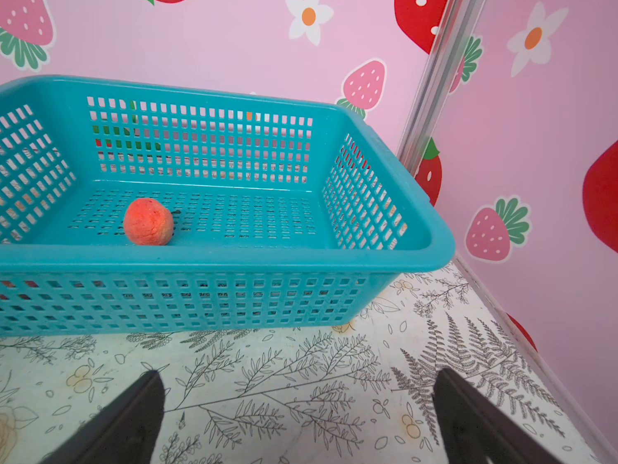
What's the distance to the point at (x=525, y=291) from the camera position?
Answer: 30.8cm, roughly.
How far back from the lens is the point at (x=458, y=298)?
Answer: Roughly 28.5cm from the viewpoint.
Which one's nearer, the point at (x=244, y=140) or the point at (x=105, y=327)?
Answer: The closer one is the point at (x=105, y=327).
